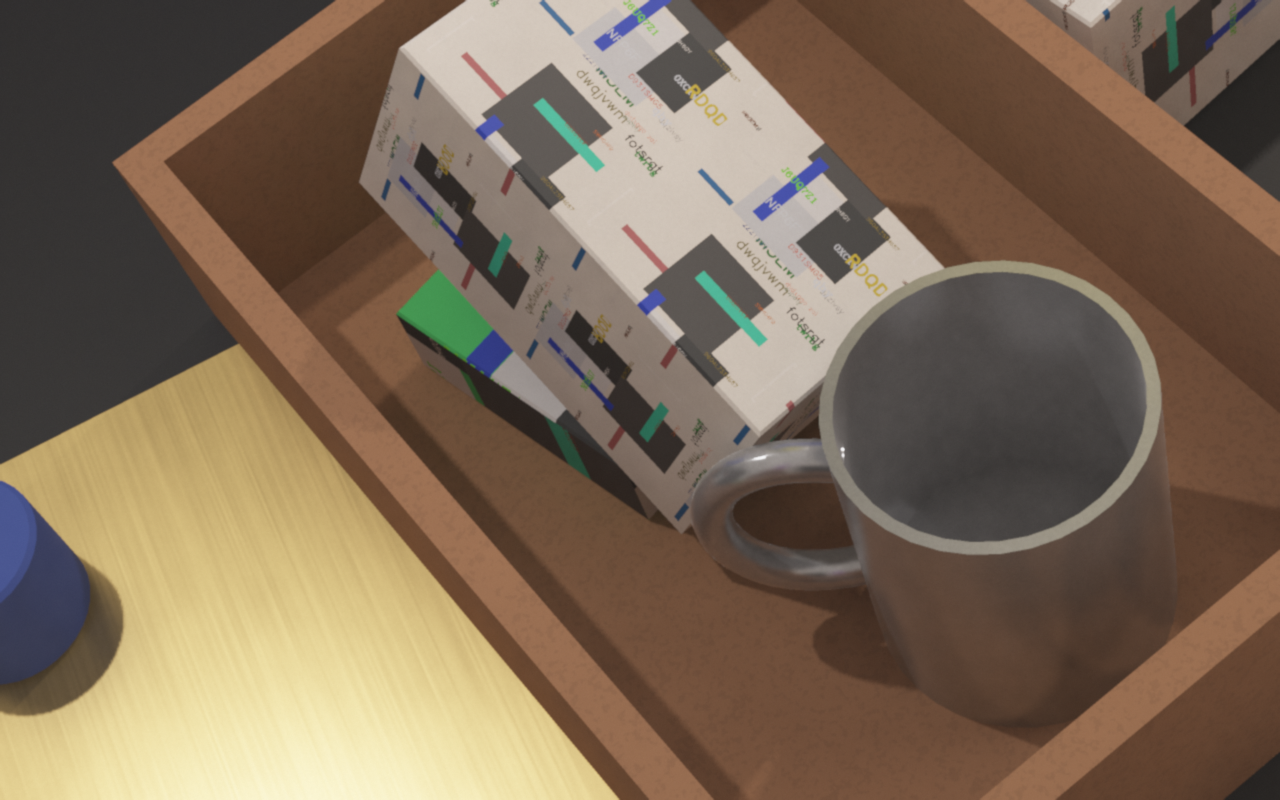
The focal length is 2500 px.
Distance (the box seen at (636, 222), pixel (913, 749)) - 0.146 m
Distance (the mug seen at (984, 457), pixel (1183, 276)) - 0.067 m
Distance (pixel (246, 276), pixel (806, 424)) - 0.148 m
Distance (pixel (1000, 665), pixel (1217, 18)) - 0.197 m
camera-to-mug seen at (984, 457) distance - 0.632 m
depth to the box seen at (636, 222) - 0.575 m
